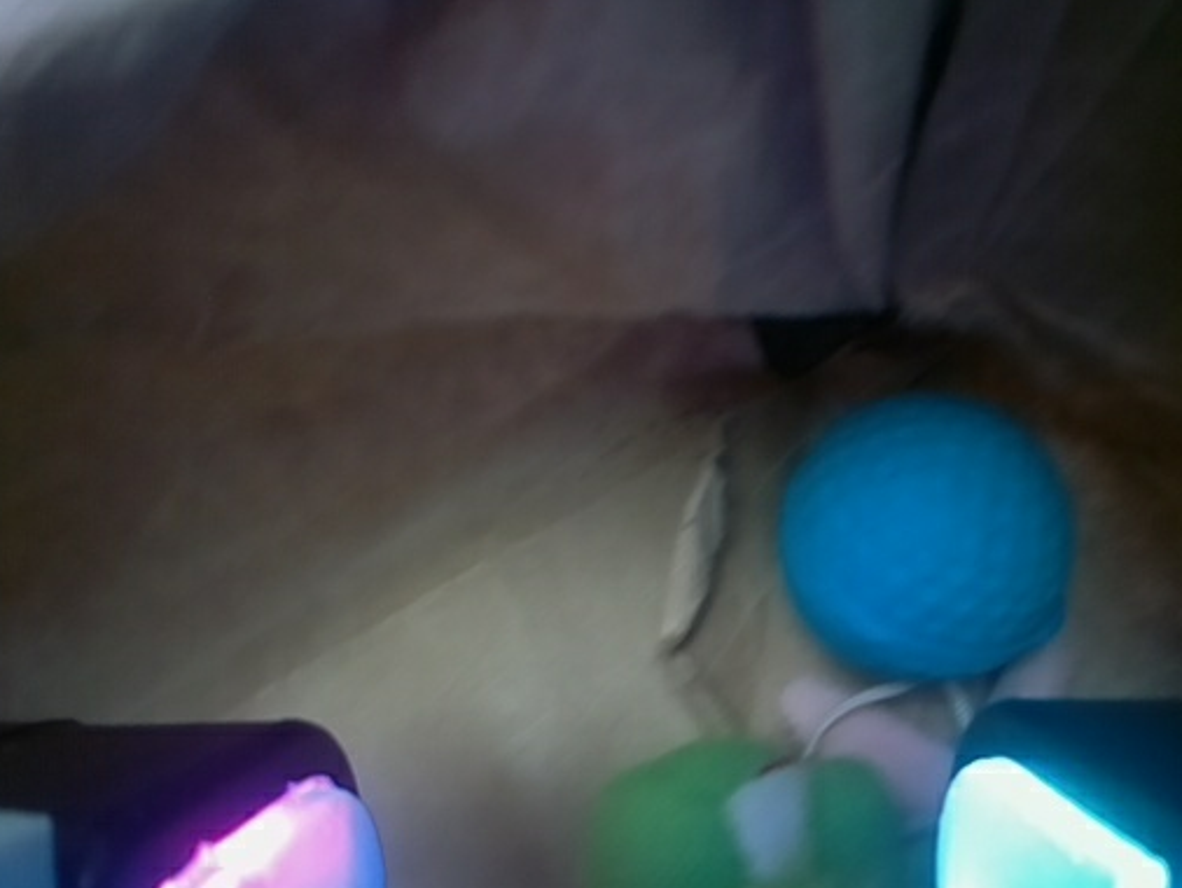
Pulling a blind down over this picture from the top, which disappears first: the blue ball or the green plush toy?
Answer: The blue ball
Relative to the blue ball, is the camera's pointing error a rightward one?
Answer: No
